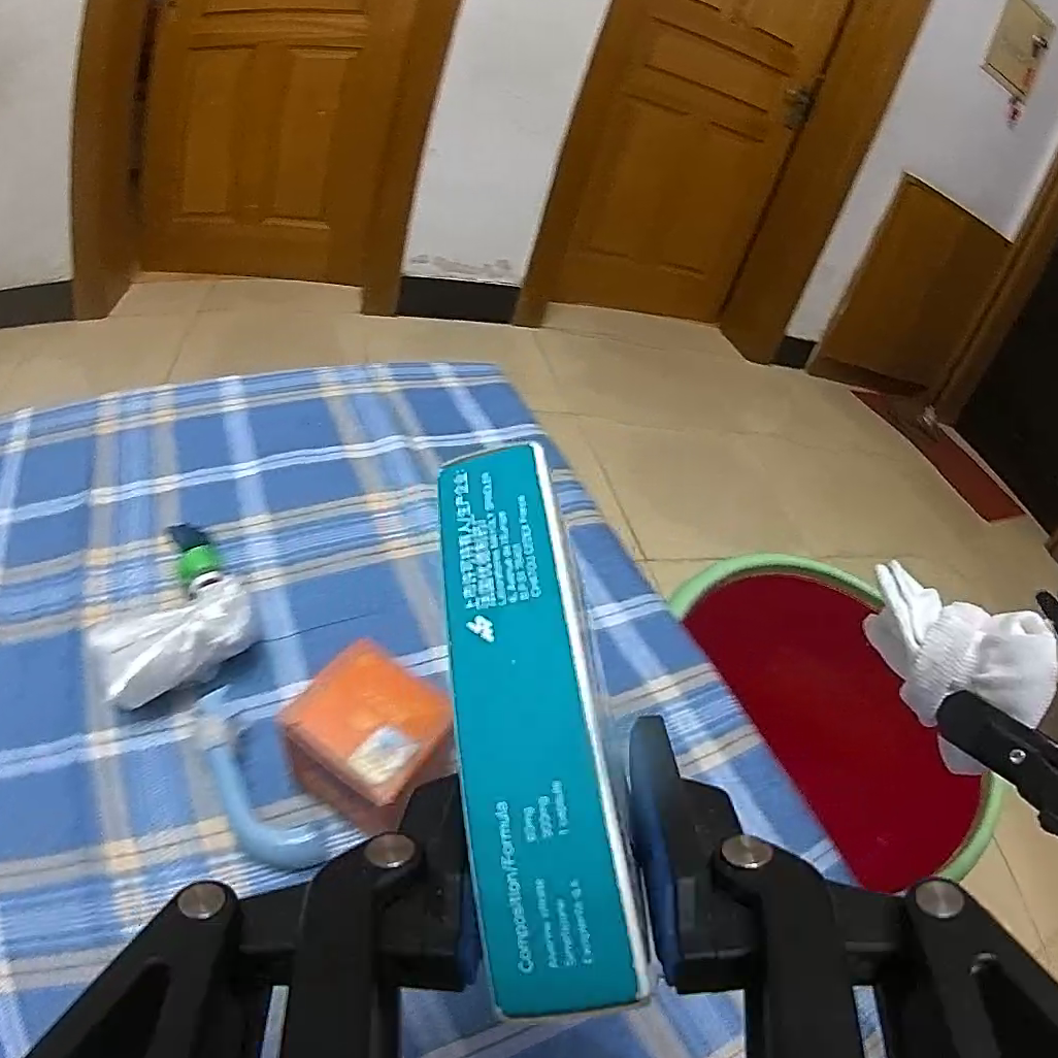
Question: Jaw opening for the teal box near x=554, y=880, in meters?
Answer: Something like 0.021 m.

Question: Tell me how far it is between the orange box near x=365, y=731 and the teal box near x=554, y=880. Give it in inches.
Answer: 4.9 in

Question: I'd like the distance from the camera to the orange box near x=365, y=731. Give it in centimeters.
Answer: I'd say 18.1 cm.

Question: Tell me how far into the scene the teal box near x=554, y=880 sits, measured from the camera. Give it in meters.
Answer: I'd say 0.074 m.

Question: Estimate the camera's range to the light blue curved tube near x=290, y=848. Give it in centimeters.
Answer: About 17.9 cm.

